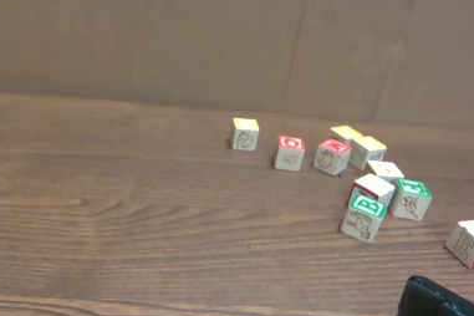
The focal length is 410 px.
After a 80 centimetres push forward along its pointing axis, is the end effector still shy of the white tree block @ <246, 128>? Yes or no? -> No
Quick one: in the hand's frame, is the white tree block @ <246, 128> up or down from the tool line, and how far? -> It's 11.6 centimetres down.
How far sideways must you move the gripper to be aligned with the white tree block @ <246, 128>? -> Estimate: 8.1 centimetres right.
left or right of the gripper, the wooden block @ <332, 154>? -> Looks like right.
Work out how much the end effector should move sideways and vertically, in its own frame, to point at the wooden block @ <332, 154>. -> Shift 17.6 centimetres right and 13.2 centimetres down.
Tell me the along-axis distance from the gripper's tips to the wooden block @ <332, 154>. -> The wooden block @ <332, 154>: 34.9 centimetres.
